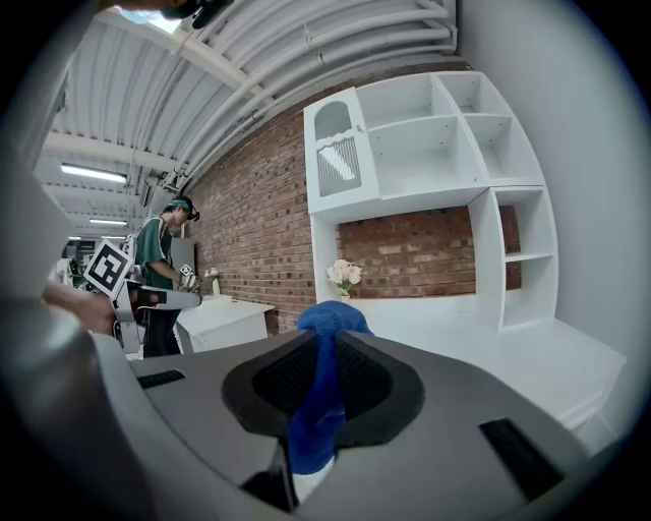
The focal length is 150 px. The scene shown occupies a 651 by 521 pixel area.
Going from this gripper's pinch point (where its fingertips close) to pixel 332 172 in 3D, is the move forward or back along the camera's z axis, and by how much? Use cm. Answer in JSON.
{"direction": "forward", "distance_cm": 49.7}

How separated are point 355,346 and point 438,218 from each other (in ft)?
2.823

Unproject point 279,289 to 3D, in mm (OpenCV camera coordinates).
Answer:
(-365, 267, 1143)

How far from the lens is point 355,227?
2.897ft

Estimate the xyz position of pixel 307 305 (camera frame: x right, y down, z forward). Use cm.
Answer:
(-13.1, 35.1, 102.8)

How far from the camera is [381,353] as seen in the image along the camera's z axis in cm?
7.1

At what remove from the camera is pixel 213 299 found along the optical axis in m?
1.200

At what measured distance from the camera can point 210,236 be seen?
166.4 cm

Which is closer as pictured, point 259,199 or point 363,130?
point 363,130

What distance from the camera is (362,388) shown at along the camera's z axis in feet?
0.235

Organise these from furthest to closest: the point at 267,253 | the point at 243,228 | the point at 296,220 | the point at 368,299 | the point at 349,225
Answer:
the point at 243,228, the point at 267,253, the point at 296,220, the point at 349,225, the point at 368,299

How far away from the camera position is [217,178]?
64.85 inches

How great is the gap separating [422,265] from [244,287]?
4.696 feet

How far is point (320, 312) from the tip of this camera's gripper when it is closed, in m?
0.012

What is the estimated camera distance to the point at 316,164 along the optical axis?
0.629 meters

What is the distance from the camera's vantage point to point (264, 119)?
1.250 meters

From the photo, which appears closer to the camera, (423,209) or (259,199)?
(423,209)

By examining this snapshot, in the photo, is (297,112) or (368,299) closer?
(368,299)

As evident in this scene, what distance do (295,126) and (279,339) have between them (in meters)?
1.547

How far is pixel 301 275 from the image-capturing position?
1.048 m

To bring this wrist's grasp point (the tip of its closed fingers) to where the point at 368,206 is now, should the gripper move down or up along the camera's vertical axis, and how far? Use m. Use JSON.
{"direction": "up", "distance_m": 0.249}

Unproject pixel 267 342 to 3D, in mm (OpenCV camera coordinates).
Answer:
(-36, 52, 81)

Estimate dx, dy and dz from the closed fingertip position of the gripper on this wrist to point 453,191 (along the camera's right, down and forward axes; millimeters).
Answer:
(453, -275, 327)

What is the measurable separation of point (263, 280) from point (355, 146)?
3.713 ft

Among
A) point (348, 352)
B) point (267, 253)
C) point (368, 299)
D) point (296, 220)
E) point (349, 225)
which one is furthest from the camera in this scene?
point (267, 253)

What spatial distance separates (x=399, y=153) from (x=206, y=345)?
145.3cm

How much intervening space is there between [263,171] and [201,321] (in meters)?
1.277
